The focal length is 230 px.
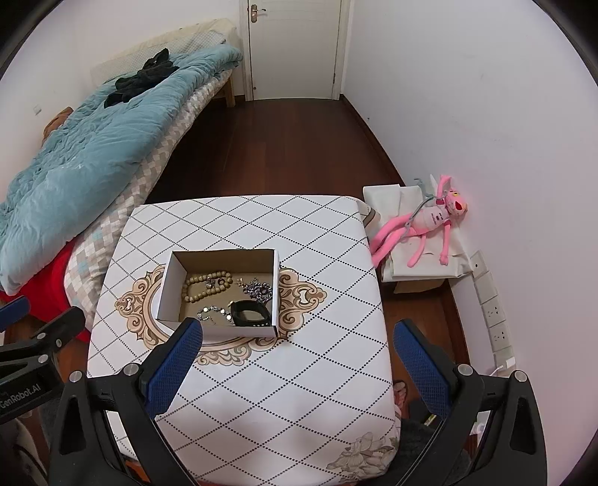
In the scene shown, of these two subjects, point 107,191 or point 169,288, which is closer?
point 169,288

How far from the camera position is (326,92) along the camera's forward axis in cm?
187.2

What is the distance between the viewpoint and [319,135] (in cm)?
148.9

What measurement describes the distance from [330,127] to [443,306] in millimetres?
1461

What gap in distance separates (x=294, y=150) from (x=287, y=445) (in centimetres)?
145.6

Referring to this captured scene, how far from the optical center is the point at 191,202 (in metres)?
0.50

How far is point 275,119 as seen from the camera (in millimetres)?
1626

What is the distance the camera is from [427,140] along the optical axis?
81.3 cm

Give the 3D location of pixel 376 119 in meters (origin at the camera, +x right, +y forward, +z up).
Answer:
(0.537, 1.293, 0.910)

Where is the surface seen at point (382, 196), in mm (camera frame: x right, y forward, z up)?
(341, 863, 232)

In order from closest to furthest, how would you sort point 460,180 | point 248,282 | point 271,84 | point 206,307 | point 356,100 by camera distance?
point 206,307
point 248,282
point 460,180
point 356,100
point 271,84

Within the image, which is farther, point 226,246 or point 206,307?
point 226,246

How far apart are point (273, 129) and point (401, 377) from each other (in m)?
1.71

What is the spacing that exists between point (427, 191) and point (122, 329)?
1066 millimetres

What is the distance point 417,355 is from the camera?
0.267 feet

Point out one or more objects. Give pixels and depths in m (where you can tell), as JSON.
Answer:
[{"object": "white door", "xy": [295, 49]}, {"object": "pink plush toy", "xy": [426, 224], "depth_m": 0.744}]

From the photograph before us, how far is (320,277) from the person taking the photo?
0.41 metres

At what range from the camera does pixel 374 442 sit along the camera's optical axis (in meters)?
0.25
